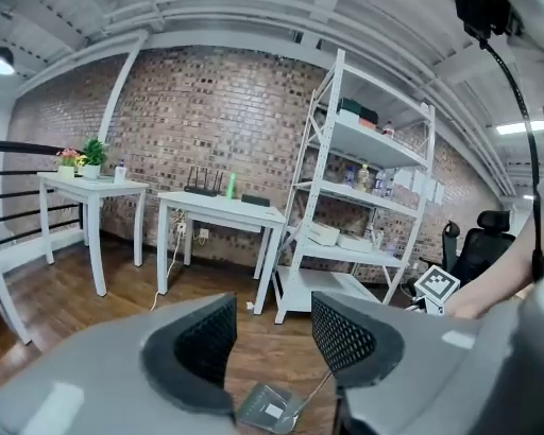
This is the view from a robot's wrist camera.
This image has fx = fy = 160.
Can you tell if the surface at (345, 202) is more than 3 m away from the camera?

no

the depth at the surface at (239, 72)?

1.28 m

Which is at a greater distance from the camera, the surface at (364, 209) or the surface at (204, 167)?

the surface at (364, 209)

Is the surface at (174, 254) nearer to the camera than the surface at (322, 142), or the other way round?

the surface at (322, 142)

